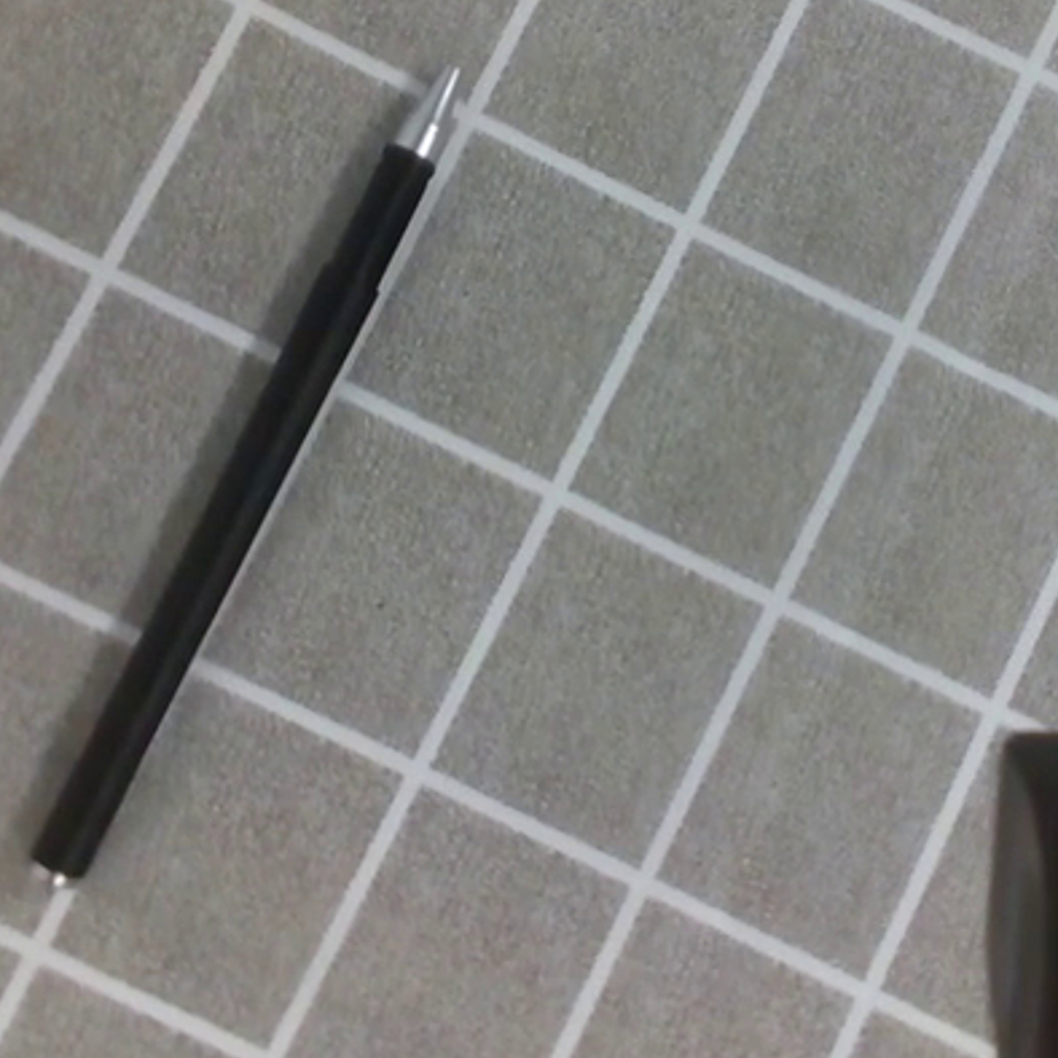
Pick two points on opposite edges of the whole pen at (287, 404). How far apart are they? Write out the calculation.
Physical size ~ 14.2 cm
Edge pixels: (52, 879), (453, 73)
Apparent size = sqrt((453 - 52)**2 + (879 - 73)**2) = 900 px
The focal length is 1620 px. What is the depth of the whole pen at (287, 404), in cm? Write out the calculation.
Depth = focal length * physical size / apparent size = 1620 * 14.2 / 900 = 25.6 cm
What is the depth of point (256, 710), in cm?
25.6
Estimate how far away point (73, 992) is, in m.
0.251
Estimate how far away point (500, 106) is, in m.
0.268
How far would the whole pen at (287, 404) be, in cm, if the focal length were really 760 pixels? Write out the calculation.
Depth = focal length * physical size / apparent size = 760 * 14.2 / 900 = 12.0 cm
